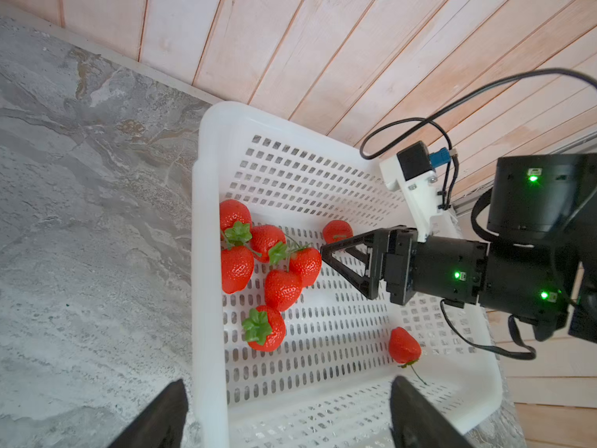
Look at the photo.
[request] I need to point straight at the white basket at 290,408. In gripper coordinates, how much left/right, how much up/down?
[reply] right by 0.3 cm; down by 16.6 cm
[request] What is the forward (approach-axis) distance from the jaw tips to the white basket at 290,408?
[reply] 9.9 cm
